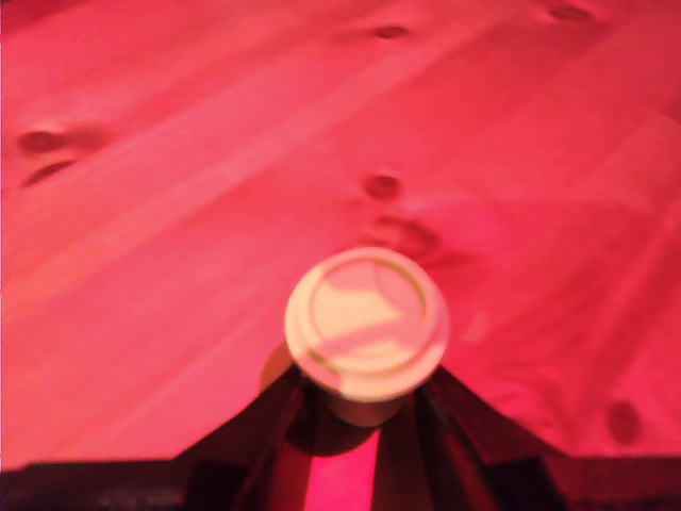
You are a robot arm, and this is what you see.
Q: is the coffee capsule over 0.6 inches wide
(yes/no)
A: Yes
